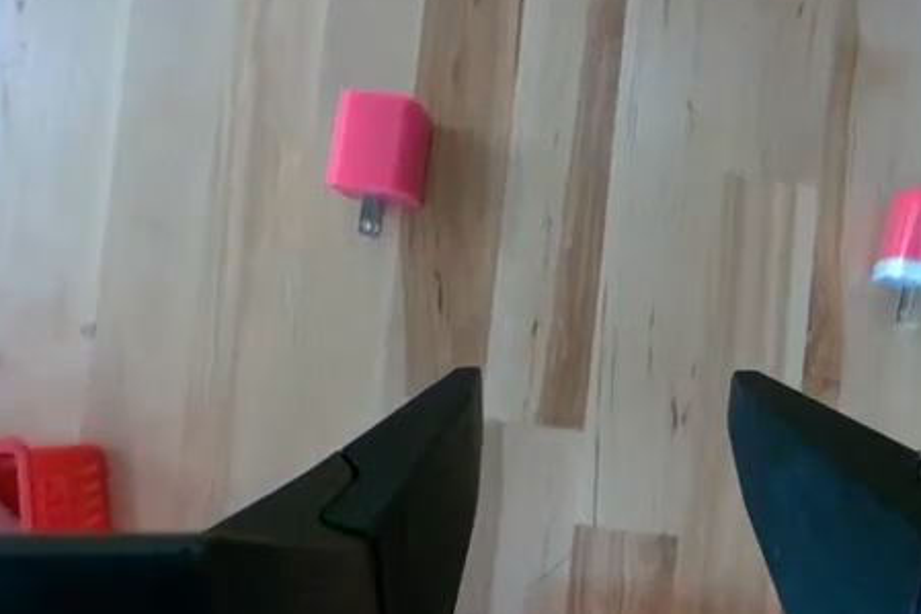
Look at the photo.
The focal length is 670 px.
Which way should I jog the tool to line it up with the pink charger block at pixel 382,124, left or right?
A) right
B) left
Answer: B
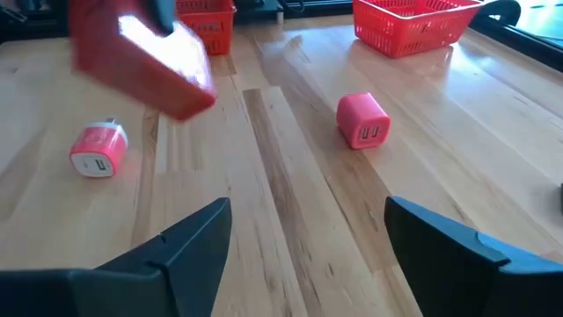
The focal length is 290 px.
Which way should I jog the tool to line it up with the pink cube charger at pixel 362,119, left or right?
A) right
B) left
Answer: A
